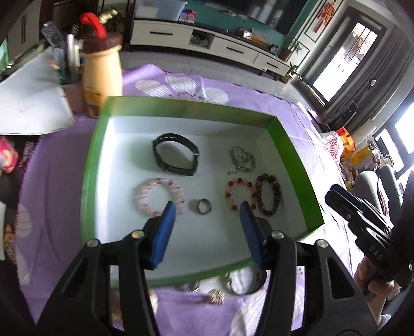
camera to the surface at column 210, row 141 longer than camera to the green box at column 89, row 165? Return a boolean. true
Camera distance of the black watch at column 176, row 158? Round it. 23 centimeters.
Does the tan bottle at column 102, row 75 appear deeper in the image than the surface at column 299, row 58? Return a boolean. false
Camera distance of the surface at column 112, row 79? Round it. 18 centimeters from the camera.
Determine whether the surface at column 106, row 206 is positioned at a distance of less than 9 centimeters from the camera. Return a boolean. false
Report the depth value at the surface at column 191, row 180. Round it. 22 centimeters, roughly.
